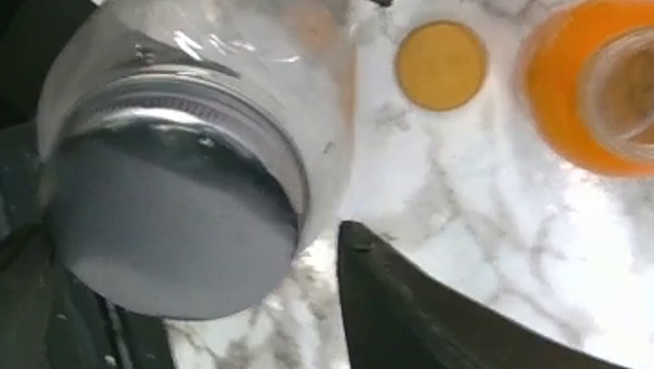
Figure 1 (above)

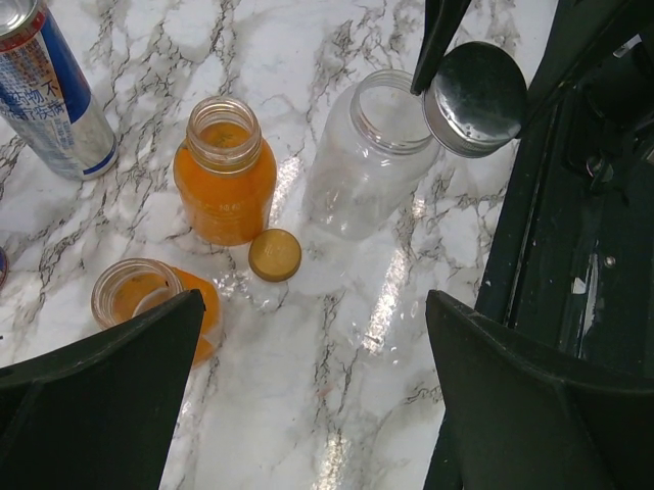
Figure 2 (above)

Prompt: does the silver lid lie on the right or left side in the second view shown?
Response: Right

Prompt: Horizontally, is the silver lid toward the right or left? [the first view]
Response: Left

